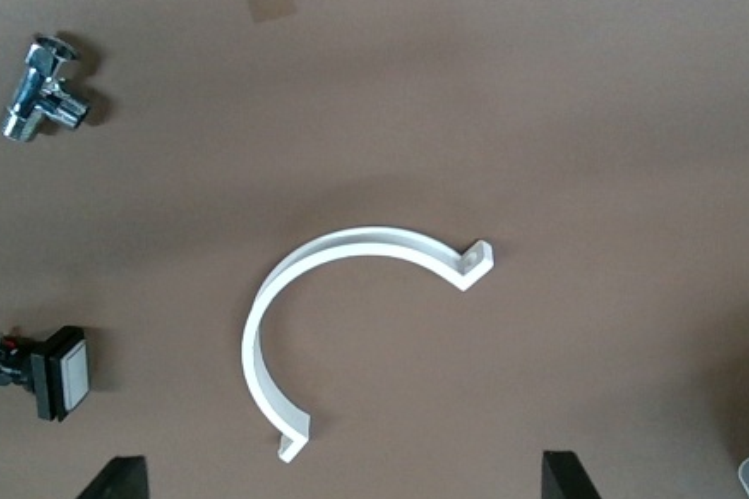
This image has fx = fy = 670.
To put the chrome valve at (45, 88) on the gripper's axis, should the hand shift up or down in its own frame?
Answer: up
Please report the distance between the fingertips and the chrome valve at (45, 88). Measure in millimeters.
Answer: ~281 millimeters
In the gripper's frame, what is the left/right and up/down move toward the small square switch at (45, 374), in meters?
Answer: 0.197 meters to the left, 0.054 meters down
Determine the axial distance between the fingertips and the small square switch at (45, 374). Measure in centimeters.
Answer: ~22.7 centimeters
